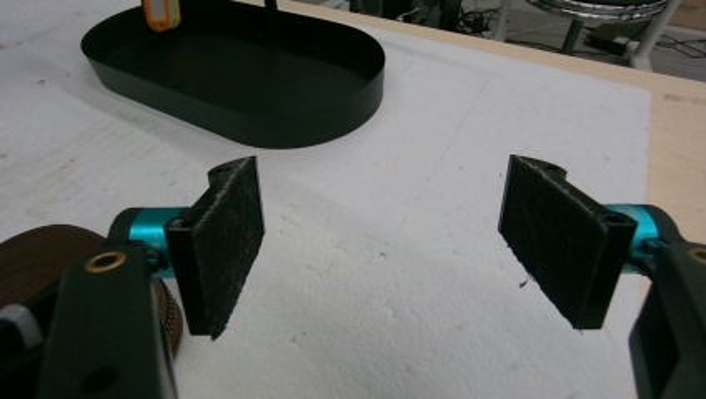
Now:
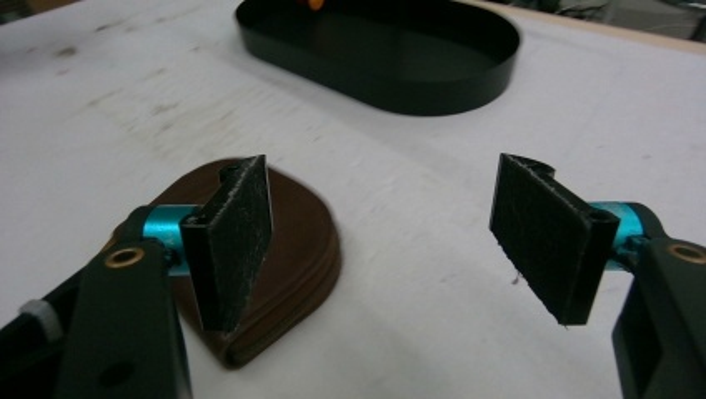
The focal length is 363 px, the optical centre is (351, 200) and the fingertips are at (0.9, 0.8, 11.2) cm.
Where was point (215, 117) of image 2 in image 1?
[53, 166]
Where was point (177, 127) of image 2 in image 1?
[3, 182]
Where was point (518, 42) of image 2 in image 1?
[384, 60]
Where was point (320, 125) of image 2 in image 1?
[177, 168]
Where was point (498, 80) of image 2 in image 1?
[367, 102]
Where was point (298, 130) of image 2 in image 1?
[152, 175]
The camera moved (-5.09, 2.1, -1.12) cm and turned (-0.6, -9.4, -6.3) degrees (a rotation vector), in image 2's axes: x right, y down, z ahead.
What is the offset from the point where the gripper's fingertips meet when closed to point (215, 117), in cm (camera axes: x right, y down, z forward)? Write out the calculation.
In image 1: (53, 166)
Lens distortion: small
With the camera's turn undone = (53, 166) rotated by (0.6, 9.4, 6.3) degrees = (146, 140)
Disparity in x = 146 - 215 = -69 px
Pixels from centre = 146 - 351 = -205 px
Depth = (focal length * move right - pixels from centre * move ahead) / disparity = (363 * (-5.09) - (-205) * (-1.12)) / (-69) = (-1847.67 - 229.6) / (-69) = -2077.27 / (-69) = 30.1 cm
Right of the camera: about -11.4 cm
Down from the camera: about -7.0 cm
Offset = (right, down, depth) - fingertips = (-11.4, -7.0, 30.1) - (0.9, 0.8, 11.2) = (-12.3, -7.8, 18.9) cm
Between the fingers? no
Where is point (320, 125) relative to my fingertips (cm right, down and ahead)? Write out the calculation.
In image 1: (177, 168)
Lens distortion: small
With the camera's turn undone = (177, 168) rotated by (0.6, 9.4, 6.3) degrees = (250, 152)
Disparity in x = 250 - 320 = -70 px
Pixels from centre = 250 - 351 = -101 px
Depth = (focal length * move right - pixels from centre * move ahead) / disparity = (363 * (-5.09) - (-101) * (-1.12)) / (-70) = (-1847.67 - 113.12) / (-70) = -1960.79 / (-70) = 28.0 cm
Right of the camera = (x - centre x) * depth / focal length = (320 - 351) * 28.0 / 363 = -2.4 cm
Down from the camera = (y - centre y) * depth / focal length = (125 - 200) * 28.0 / 363 = -5.8 cm
Offset = (right, down, depth) - fingertips = (-2.4, -5.8, 28.0) - (0.9, 0.8, 11.2) = (-3.3, -6.6, 16.8) cm
Between the fingers? no
